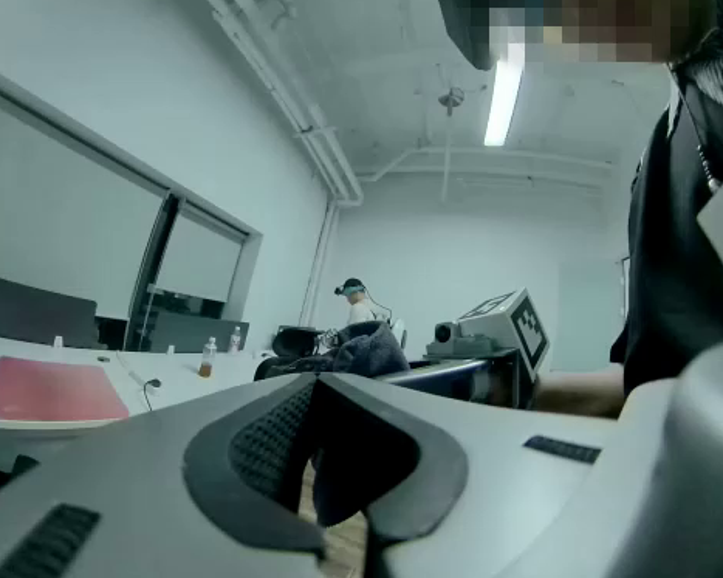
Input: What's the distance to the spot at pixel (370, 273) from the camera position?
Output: Around 2.766 meters.
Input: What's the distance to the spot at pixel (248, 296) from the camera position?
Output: Around 1.701 meters.
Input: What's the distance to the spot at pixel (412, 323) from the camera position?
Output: Around 2.590 meters.
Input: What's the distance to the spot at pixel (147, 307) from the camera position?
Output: Around 1.050 meters.
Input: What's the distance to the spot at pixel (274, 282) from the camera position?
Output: Around 2.020 meters.
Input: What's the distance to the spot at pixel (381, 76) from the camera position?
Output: Around 1.627 meters.
